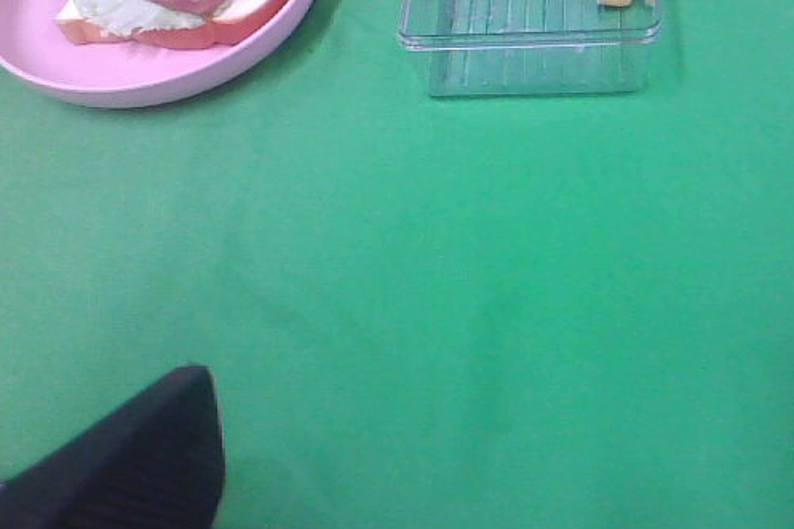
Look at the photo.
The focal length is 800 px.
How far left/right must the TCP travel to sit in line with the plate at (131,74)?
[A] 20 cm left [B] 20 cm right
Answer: [A] 20 cm left
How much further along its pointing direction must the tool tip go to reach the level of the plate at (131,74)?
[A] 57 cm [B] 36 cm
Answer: [B] 36 cm
